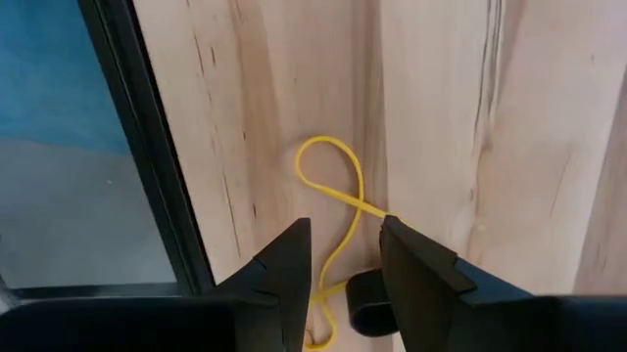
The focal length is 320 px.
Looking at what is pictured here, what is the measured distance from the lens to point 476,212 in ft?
0.46

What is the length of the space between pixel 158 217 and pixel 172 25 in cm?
8.8

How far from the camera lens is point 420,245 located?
0.08 m

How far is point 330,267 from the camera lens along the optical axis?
15.9cm

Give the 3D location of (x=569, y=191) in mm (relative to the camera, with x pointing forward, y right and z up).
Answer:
(132, 105, -6)

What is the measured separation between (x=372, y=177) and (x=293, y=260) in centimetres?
7.5

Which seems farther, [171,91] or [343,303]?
[343,303]

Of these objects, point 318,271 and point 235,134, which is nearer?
point 235,134

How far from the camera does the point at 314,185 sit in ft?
0.46

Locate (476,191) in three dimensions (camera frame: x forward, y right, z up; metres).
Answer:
(0.136, 0.067, -0.006)

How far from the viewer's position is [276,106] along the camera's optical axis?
129 millimetres

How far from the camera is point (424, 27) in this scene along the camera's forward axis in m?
0.11

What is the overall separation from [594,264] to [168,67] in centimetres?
20.5

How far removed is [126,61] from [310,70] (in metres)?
0.07

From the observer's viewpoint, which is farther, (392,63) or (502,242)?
(502,242)

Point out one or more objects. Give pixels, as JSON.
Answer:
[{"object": "black band", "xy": [367, 303]}, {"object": "twisted yellow band", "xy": [333, 181]}]

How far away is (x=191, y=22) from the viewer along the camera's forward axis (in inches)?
4.71

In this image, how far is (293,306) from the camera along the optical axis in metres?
0.07
